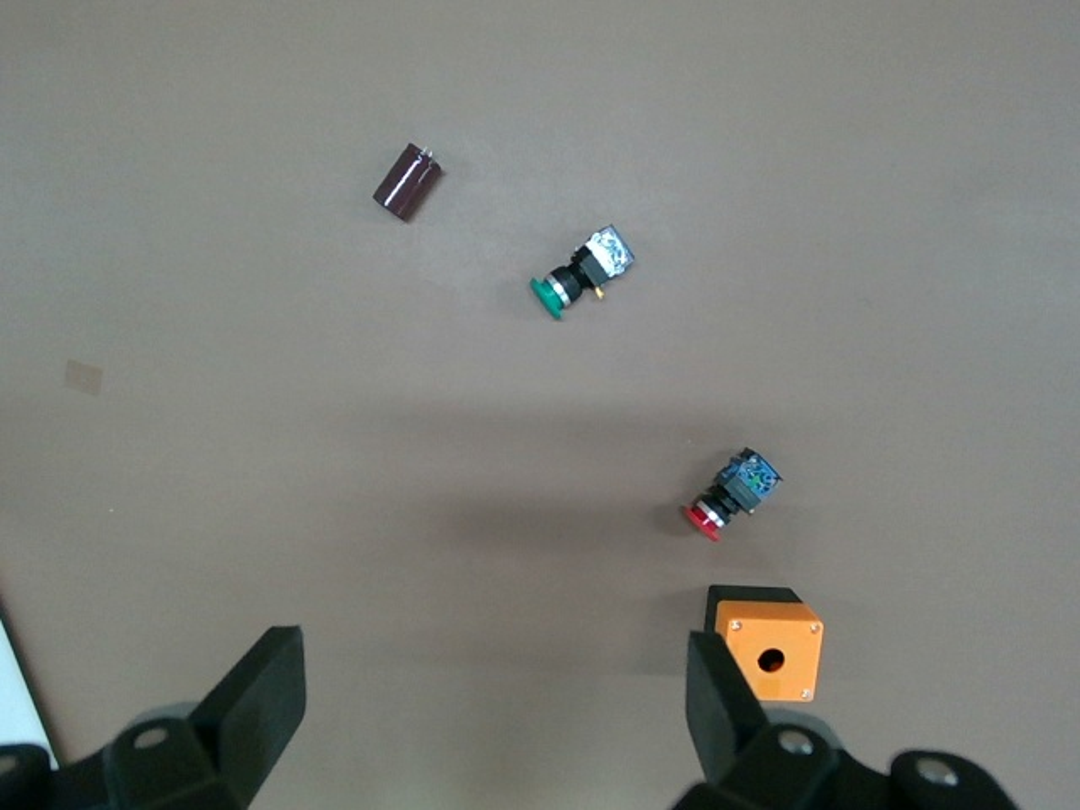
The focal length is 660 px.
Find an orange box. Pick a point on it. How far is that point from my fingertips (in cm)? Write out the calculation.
Where the fingertips would meet: at (501, 645), depth ≈ 16.4 cm
Orange box: at (773, 637), depth ≈ 51.9 cm
Forward = object depth - fingertip depth = 51.9 - 16.4 = 35.5 cm
Right of the fingertips ≈ 19.4 cm
Down from the fingertips ≈ 12.3 cm
Total distance = sqrt(forward^2 + right^2 + down^2) = sqrt(35.5^2 + 19.4^2 + 12.3^2) = 42.3 cm
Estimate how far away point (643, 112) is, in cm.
50.7
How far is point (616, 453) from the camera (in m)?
0.554
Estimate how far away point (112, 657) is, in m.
0.584
